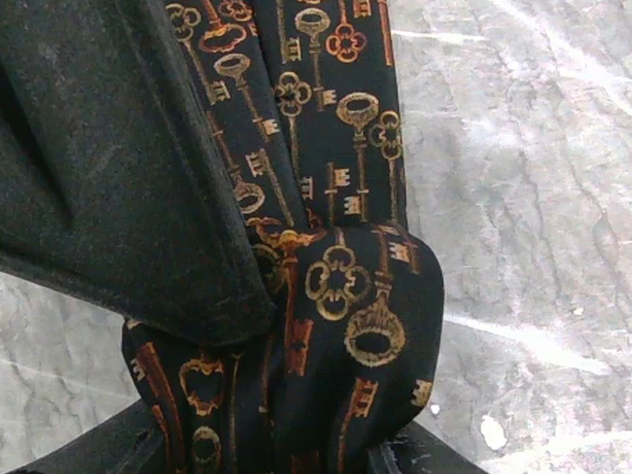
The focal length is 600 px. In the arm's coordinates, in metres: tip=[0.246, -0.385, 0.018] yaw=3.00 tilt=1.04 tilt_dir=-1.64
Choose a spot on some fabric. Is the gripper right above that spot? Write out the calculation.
Fabric: pixel (276, 405)
Going straight down, the gripper lands at: (281, 374)
Gap right in the picture ≈ 0.008 m
Gap up in the picture ≈ -0.006 m
Picture right, in the arm's axes = (cos(yaw), sin(yaw)) = (cos(3.00), sin(3.00)) = (-0.990, 0.141)
Picture up, in the arm's axes = (-sin(yaw), cos(yaw)) = (-0.141, -0.990)
Move = gap right × picture right + gap up × picture up = 0.008 × (-0.990, 0.141) + (-0.006) × (-0.141, -0.990) = (-0.007, 0.007) m
Goal = tip + move = (0.246, -0.385) + (-0.007, 0.007) = (0.239, -0.378) m
Length of the move = √((-0.007)² + 0.007²) = 0.010 m
Lined up (within 0.02 m)? 0.010 < 0.02, so yes
